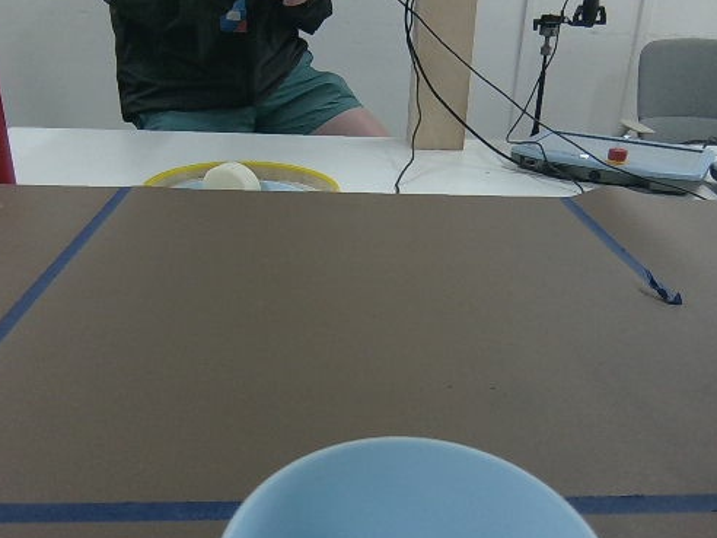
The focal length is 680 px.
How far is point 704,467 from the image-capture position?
289 millimetres

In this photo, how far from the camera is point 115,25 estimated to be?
1.466 m

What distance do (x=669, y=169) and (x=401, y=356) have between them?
828mm

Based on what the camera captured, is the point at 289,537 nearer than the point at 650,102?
Yes

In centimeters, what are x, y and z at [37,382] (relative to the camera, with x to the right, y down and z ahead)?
(-15.8, 5.6, 33.4)

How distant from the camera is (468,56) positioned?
115.5 centimetres

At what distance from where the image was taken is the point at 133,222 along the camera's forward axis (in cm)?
53.5

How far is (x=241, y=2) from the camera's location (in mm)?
1395

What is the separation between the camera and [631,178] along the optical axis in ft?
3.382

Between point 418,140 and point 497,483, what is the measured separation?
42.55 inches

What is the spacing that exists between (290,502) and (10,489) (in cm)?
16.8

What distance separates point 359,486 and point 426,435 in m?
0.141

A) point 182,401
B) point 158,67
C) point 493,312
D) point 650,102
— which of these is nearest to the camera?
point 182,401

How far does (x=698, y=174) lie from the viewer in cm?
100.3

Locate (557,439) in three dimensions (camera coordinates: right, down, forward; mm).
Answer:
(91, 78, 304)

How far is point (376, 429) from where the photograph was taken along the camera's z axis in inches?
12.10

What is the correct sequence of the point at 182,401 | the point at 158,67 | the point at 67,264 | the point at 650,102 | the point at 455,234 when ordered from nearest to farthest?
1. the point at 182,401
2. the point at 67,264
3. the point at 455,234
4. the point at 158,67
5. the point at 650,102

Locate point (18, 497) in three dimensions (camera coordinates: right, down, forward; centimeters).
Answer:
(-13.2, 8.9, 26.3)

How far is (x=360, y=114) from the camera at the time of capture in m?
1.488

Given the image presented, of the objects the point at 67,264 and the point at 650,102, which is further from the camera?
the point at 650,102

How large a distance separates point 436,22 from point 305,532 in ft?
3.570

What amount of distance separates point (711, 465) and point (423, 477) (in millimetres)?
185

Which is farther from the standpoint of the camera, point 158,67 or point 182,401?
point 158,67
